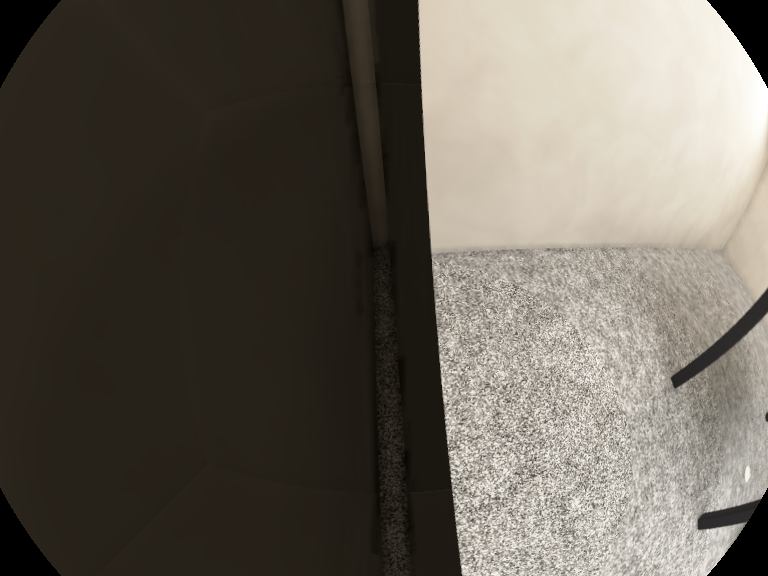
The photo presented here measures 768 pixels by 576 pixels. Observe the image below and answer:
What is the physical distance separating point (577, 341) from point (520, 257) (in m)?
0.508

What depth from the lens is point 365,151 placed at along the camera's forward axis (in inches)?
35.87

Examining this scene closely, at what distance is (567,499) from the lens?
49.0 centimetres

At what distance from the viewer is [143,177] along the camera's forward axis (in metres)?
0.053

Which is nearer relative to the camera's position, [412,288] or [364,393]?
[412,288]

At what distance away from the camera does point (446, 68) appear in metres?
0.603

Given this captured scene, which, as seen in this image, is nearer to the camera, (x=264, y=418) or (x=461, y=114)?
(x=264, y=418)

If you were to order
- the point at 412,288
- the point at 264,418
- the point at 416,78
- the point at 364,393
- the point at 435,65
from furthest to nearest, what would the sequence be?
1. the point at 435,65
2. the point at 364,393
3. the point at 264,418
4. the point at 412,288
5. the point at 416,78

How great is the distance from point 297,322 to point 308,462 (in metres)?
0.117

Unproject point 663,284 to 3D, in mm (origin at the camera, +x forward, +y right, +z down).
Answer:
(968, 1776, -22)

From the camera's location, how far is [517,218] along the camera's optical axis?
107.1 cm

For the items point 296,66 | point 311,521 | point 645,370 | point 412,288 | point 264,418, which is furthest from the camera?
point 645,370

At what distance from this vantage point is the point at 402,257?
0.065 m

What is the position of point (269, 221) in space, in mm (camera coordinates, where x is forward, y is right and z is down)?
(157, -75, -44)

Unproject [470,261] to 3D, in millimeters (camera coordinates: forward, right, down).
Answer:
(1183, 409, -125)

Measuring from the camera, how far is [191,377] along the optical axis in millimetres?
75

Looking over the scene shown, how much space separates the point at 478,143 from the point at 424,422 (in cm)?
100.9

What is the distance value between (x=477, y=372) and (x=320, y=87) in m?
0.903

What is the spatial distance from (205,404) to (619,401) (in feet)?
4.000

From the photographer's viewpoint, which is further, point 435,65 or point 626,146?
point 626,146

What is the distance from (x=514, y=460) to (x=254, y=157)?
0.933 metres

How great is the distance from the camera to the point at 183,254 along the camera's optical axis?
0.255 ft

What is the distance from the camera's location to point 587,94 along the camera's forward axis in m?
0.580
